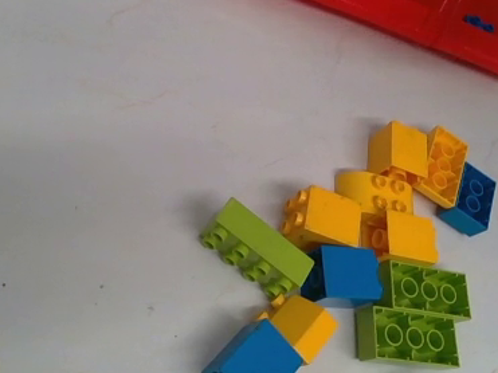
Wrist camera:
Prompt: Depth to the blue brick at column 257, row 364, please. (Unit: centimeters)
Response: Approximately 27.5 centimeters.

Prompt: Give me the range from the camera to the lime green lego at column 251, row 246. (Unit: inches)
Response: Approximately 12.0 inches.

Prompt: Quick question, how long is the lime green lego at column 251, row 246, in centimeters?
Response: Approximately 6.3 centimeters.

